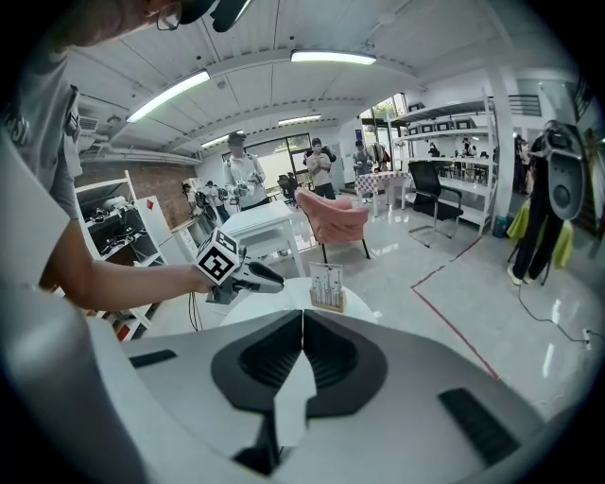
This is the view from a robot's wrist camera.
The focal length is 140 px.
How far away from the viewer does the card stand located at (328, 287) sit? It's roughly 0.391 metres from the lens.
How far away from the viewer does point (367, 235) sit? It's roughly 1.972 metres from the lens.
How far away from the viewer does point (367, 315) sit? It's roughly 0.352 metres from the lens.
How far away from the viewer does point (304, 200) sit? It's roughly 1.269 metres from the lens.
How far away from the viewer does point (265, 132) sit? It's roughly 4.037 metres from the lens.
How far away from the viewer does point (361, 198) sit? It's roughly 2.699 metres from the lens.
